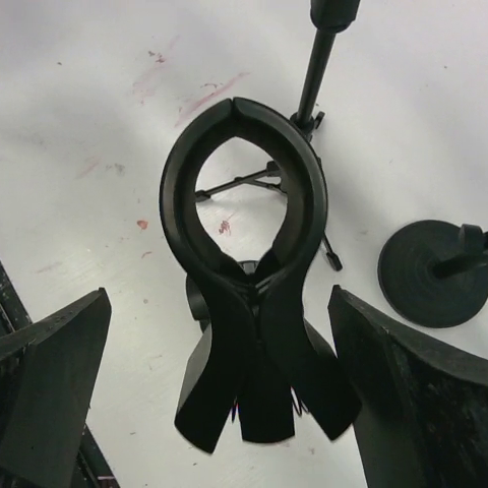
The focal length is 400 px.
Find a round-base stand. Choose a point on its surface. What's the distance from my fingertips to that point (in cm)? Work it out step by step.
Where the fingertips would meet: pixel (219, 299), depth ≈ 14.9 cm
Round-base stand: pixel (432, 302), depth ≈ 40.9 cm
Forward = object depth − fingertip depth = 40.9 − 14.9 = 26.0 cm
Right of the fingertips ≈ 20.9 cm
Down from the fingertips ≈ 3.8 cm
Distance = √(forward² + right² + down²) = √(26.0² + 20.9² + 3.8²) = 33.6 cm
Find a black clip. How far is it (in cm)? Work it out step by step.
Pixel: (258, 351)
Opposite edges: (233, 100), (270, 441)
Size in pixels = √((270 − 233)² + (441 − 100)²) = 343 px
Real size ≈ 9.6 cm
Distance = focal length × real size / size in pixels = 400 × 9.6 / 343 = 11.2 cm
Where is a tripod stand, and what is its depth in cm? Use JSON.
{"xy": [332, 15], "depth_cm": 17.8}
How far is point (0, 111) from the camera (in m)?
0.486
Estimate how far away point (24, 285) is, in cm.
44.2
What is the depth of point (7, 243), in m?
0.452
